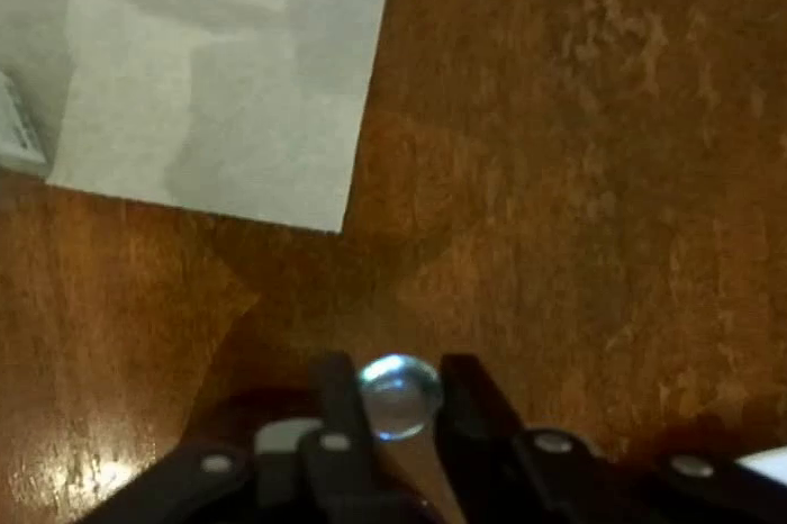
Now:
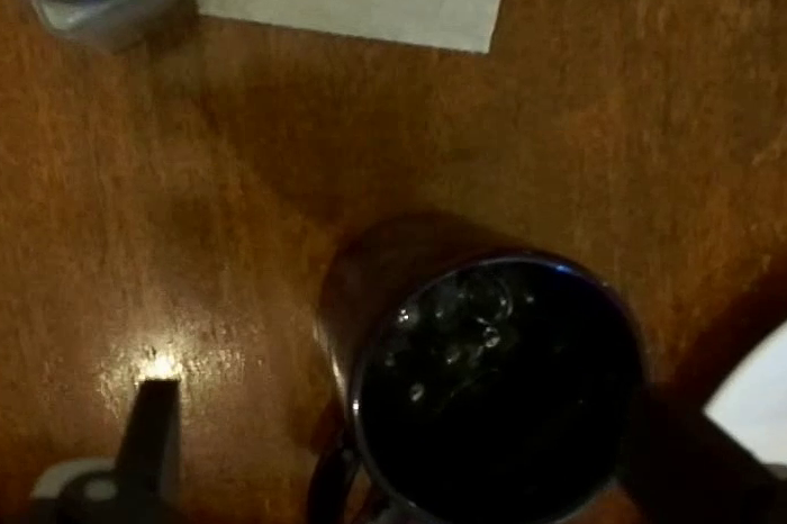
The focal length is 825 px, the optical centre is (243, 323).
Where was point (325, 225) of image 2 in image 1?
[177, 397]
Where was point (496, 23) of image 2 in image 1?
[348, 204]
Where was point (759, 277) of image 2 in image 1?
[617, 460]
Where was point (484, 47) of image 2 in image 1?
[336, 228]
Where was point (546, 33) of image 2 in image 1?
[398, 215]
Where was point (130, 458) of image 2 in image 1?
on the gripper
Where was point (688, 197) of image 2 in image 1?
[543, 379]
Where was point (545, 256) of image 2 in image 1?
moved
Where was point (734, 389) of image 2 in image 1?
out of view
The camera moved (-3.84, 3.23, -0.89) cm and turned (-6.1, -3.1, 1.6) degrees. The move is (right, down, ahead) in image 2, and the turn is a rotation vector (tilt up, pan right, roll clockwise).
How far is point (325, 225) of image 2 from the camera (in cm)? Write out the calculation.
Same point in image 1: (177, 397)
Lens distortion: small
With the camera's turn undone = (177, 397) rotated by (6.1, 3.1, -1.6) degrees = (223, 310)
Parallax in x = 223 − 325 = -102 px
Pixels from centre = 223 − 243 = -20 px
Depth = (focal length × move right − pixels from centre × move ahead) ÷ parallax = (825 × (-3.84) − (-20) × (-0.89)) ÷ (-102) = (-3168 − 17.8) ÷ (-102) = -3185.8 ÷ (-102) = 31.2 cm
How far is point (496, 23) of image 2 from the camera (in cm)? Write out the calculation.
Same point in image 1: (348, 204)
Lens distortion: small
With the camera's turn undone = (348, 204) rotated by (6.1, 3.1, -1.6) degrees = (392, 108)
Parallax in x = 392 − 496 = -104 px
Pixels from centre = 392 − 243 = 149 px
Depth = (focal length × move right − pixels from centre × move ahead) ÷ parallax = (825 × (-3.84) − 149 × (-0.89)) ÷ (-104) = (-3168 − (-132.61)) ÷ (-104) = -3035.39 ÷ (-104) = 29.2 cm
